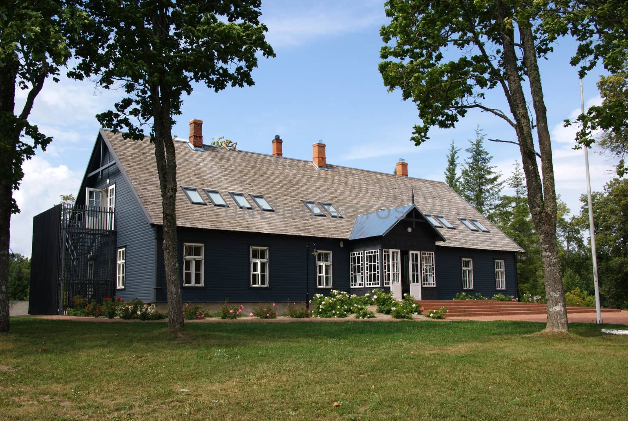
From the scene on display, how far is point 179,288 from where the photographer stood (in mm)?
13070

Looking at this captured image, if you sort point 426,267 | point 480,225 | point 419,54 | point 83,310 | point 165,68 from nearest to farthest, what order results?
point 165,68, point 419,54, point 83,310, point 426,267, point 480,225

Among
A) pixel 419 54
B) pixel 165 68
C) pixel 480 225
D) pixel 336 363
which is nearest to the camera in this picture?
pixel 336 363

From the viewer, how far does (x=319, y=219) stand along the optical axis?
26484 mm

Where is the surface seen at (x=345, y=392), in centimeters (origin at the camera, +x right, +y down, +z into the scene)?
(45, 256, 793)

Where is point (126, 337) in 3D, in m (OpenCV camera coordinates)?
(-4.20, 2.85, 12.62)

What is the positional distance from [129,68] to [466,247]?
71.8 ft

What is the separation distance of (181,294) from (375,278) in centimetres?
846

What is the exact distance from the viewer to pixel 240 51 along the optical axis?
1319cm

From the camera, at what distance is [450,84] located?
1502 centimetres

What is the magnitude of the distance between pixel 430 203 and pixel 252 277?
13321mm

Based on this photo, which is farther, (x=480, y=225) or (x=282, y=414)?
(x=480, y=225)

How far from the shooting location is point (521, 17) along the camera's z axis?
13148mm

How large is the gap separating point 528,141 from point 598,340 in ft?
16.3

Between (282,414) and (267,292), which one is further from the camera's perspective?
(267,292)

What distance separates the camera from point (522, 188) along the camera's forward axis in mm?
52281

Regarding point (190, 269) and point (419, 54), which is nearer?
point (419, 54)

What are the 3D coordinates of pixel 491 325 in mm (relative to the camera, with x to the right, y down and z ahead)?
(5439, 3510, 17219)

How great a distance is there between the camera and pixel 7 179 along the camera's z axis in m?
12.2

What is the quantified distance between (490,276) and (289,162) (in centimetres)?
1278

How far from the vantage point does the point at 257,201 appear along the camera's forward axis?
25.3 m

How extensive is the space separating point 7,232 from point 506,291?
86.0 ft

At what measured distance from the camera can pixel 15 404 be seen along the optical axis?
7.31 metres
